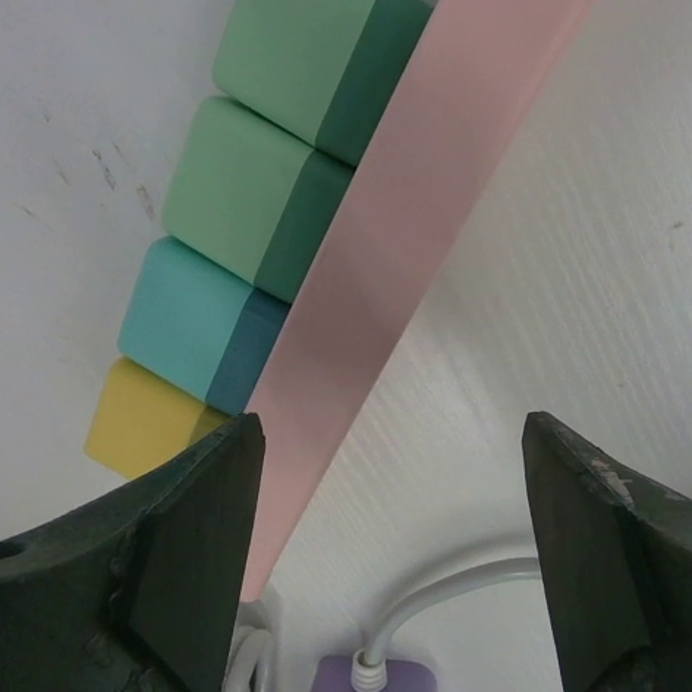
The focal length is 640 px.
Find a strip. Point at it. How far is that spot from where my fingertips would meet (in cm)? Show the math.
Where the fingertips would meet: pixel (391, 422), depth ~ 14.9 cm
Strip: pixel (500, 31), depth ~ 12.3 cm
Forward = object depth - fingertip depth = 12.3 - 14.9 = -2.6 cm
Right of the fingertips ~ 2.2 cm
Down from the fingertips ~ -7.9 cm
Straight-line distance = sqrt(forward**2 + right**2 + down**2) = sqrt((-2.6)**2 + 2.2**2 + (-7.9)**2) = 8.6 cm
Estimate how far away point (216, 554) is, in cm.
10.9
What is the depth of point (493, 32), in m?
0.123
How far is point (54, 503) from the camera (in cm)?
25.0
